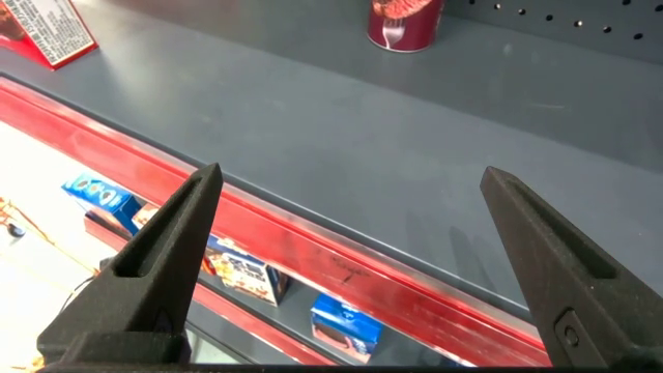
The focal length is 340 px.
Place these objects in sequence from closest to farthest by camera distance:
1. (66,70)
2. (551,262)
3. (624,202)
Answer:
(551,262) → (624,202) → (66,70)

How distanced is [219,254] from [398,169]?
1.037ft

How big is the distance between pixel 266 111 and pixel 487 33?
0.272 meters

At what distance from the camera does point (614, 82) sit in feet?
1.105

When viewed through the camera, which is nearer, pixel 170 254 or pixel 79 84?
pixel 170 254

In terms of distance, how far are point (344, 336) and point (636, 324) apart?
416 millimetres

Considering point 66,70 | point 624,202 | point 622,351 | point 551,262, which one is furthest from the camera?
point 66,70

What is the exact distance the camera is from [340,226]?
236mm

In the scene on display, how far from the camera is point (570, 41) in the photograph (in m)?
0.360

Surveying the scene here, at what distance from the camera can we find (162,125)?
11.20 inches

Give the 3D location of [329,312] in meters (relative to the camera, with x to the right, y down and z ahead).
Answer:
(0.002, 0.167, 0.449)

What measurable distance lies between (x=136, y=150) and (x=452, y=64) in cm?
31.0

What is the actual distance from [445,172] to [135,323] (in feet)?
0.800

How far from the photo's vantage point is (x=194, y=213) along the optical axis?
0.098m

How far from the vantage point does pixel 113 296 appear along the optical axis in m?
0.069

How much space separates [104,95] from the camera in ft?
1.003

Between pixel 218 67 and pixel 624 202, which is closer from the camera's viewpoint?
pixel 624 202

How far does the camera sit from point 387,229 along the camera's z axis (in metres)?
0.235

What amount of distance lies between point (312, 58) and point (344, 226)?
0.193m

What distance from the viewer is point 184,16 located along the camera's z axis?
15.29 inches

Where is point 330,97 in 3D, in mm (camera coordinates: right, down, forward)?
(2, -83, 308)

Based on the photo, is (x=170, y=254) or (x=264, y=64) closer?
(x=170, y=254)

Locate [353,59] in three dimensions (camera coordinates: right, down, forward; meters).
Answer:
(0.026, -0.132, 0.342)
